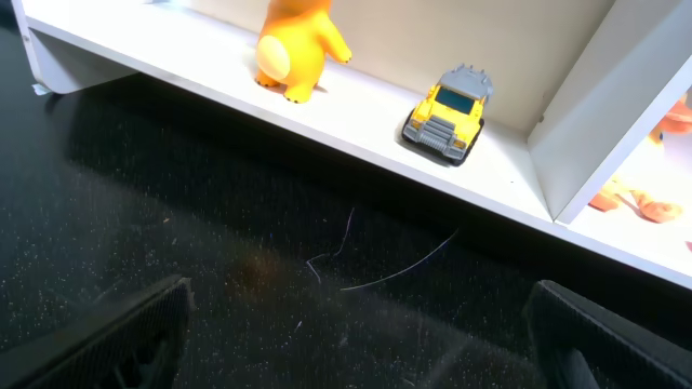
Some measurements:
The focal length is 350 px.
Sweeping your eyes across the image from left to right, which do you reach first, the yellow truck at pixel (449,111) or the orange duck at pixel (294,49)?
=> The orange duck
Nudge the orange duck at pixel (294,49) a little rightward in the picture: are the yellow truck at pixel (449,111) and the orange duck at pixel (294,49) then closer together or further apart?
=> Closer together
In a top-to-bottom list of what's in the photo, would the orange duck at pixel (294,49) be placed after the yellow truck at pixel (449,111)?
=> No
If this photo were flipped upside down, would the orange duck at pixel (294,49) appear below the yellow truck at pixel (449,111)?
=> Yes
